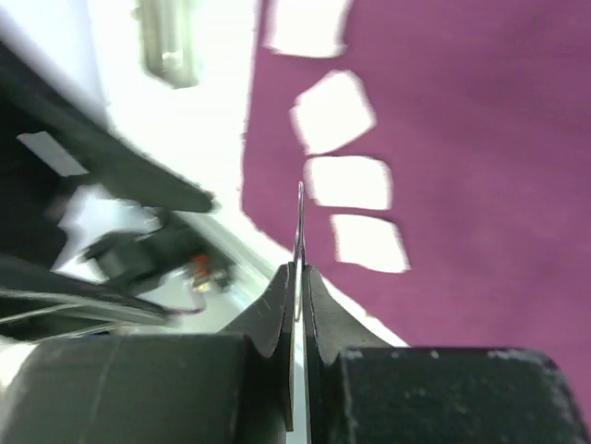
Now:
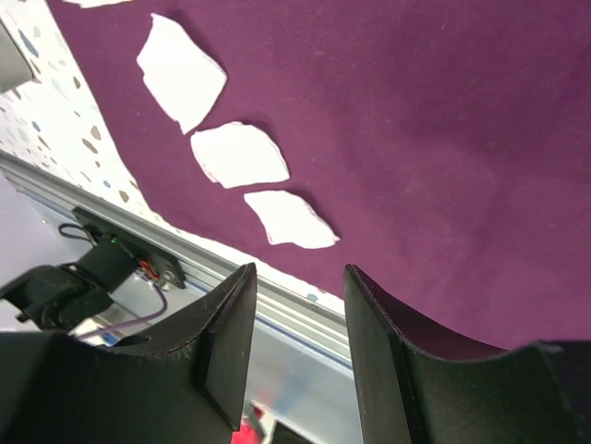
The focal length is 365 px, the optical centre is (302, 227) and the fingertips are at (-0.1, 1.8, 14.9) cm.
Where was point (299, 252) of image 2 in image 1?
[363, 274]
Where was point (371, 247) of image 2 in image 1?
[435, 280]
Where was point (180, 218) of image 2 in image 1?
[265, 224]
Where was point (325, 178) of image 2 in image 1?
[418, 215]
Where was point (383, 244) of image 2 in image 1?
[447, 280]
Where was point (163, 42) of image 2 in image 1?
[332, 89]
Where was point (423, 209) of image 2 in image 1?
[491, 256]
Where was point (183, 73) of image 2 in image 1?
[336, 113]
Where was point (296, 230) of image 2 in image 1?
[370, 253]
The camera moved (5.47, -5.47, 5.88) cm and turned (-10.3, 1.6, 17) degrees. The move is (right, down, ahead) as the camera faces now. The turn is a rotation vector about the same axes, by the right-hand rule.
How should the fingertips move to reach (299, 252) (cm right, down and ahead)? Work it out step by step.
Match in image 1: (363, 274)
Lens distortion: small
With the camera's turn undone = (363, 274) rotated by (10.3, -1.6, -17) degrees = (354, 191)
Disparity in y = 191 - 252 = -61 px
Pixels from centre = 191 - 227 = -36 px
Depth = (focal length * move down - pixels from centre * move ahead) / disparity = (365 * (-5.47) - (-36) * 5.88) / (-61) = (-1996.55 - (-211.68)) / (-61) = -1784.87 / (-61) = 29.3 cm
Right of the camera = (x - centre x) * depth / focal length = (299 - 302) * 29.3 / 365 = -0.2 cm
Down from the camera = (y - centre y) * depth / focal length = (252 - 227) * 29.3 / 365 = 2.0 cm
From the fingertips = (right, down, depth) - fingertips = (-0.2, 2.0, 29.3) - (-0.1, 1.8, 14.9) = (-0.1, 0.2, 14.4) cm
Would closing now pinch that exact spot? no
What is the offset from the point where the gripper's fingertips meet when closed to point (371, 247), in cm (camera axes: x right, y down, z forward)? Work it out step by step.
Match in image 1: (435, 280)
Lens distortion: small
With the camera's turn undone = (435, 280) rotated by (10.3, -1.6, -17) degrees = (424, 176)
Disparity in y = 176 - 247 = -71 px
Pixels from centre = 176 - 227 = -51 px
Depth = (focal length * move down - pixels from centre * move ahead) / disparity = (365 * (-5.47) - (-51) * 5.88) / (-71) = (-1996.55 - (-299.88)) / (-71) = -1696.67 / (-71) = 23.9 cm
Right of the camera = (x - centre x) * depth / focal length = (371 - 302) * 23.9 / 365 = 4.5 cm
Down from the camera = (y - centre y) * depth / focal length = (247 - 227) * 23.9 / 365 = 1.3 cm
From the fingertips = (right, down, depth) - fingertips = (4.5, 1.3, 23.9) - (-0.1, 1.8, 14.9) = (4.6, -0.5, 9.0) cm
Would closing now pinch that exact spot? no
